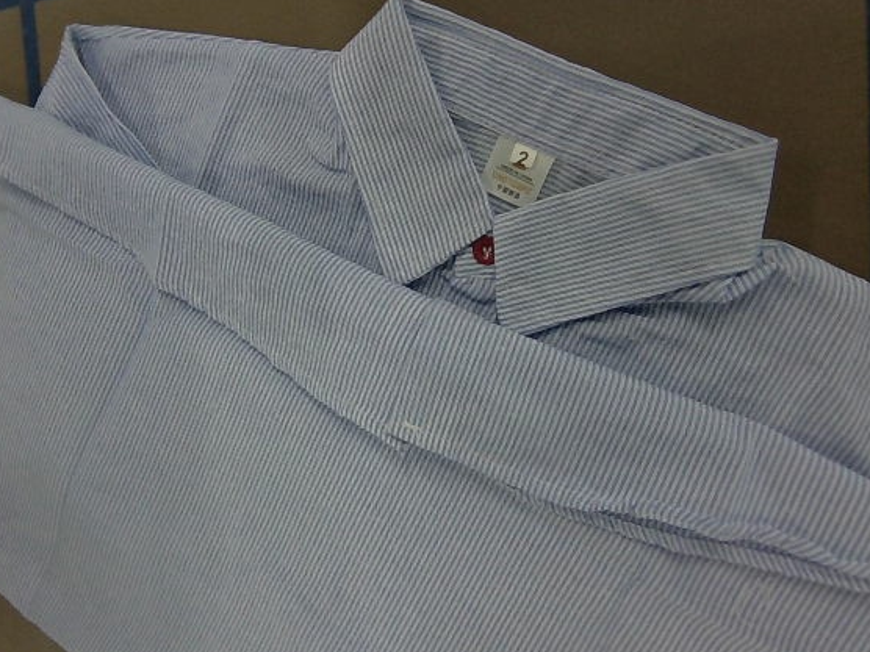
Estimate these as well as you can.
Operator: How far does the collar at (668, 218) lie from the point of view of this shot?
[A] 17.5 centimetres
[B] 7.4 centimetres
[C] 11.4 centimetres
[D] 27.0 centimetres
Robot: D
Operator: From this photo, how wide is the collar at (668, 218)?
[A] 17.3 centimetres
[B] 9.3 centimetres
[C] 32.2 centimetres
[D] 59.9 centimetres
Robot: B
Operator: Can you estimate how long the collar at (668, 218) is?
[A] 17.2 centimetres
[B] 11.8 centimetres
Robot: A
